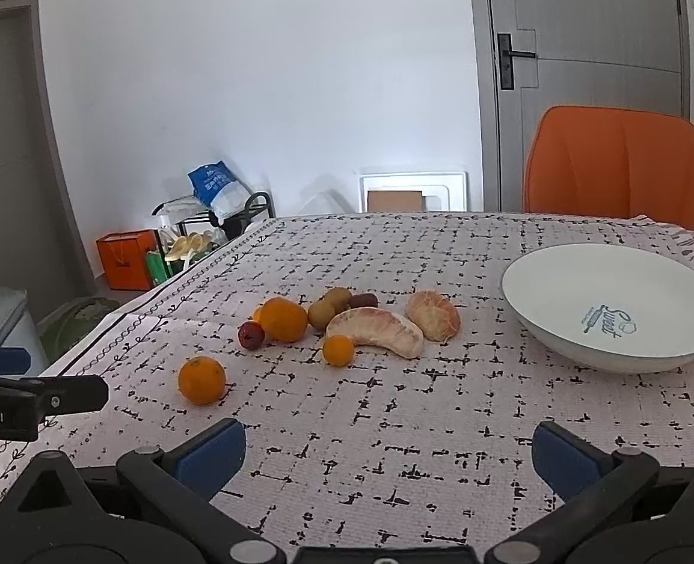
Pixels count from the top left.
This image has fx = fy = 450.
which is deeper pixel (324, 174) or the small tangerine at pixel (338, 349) Pixel (324, 174) is more distant.
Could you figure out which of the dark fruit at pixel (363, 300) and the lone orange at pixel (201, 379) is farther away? The dark fruit, it's more distant.
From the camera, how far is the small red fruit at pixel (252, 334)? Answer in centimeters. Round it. 39 cm, roughly.
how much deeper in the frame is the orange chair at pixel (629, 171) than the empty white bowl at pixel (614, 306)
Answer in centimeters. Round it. By about 41 cm.
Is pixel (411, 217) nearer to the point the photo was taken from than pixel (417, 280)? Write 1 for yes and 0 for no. 0
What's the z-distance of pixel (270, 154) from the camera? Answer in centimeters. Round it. Roughly 206 cm from the viewpoint.
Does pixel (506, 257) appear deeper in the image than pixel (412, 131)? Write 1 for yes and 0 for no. 0
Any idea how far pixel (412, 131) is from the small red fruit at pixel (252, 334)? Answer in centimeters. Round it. My estimate is 160 cm.
